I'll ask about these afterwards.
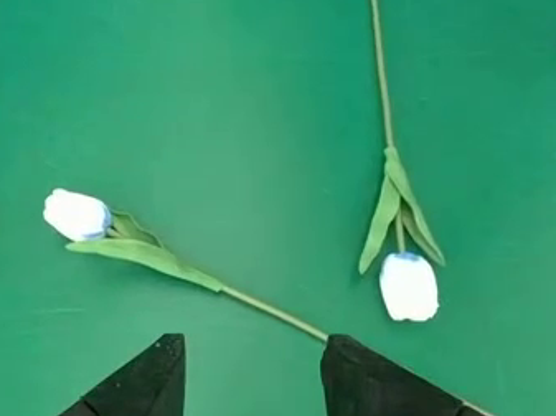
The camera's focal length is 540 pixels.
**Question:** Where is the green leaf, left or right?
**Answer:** Right.

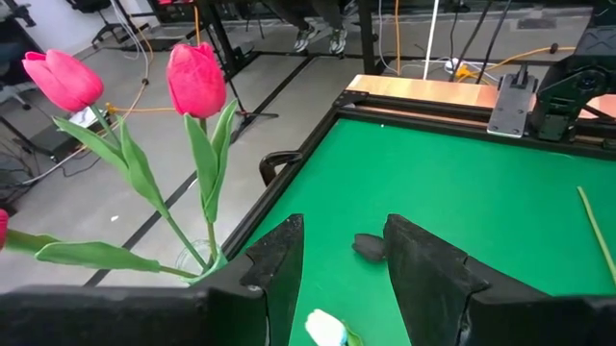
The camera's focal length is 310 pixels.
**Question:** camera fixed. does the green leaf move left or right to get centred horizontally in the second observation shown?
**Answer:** Right.

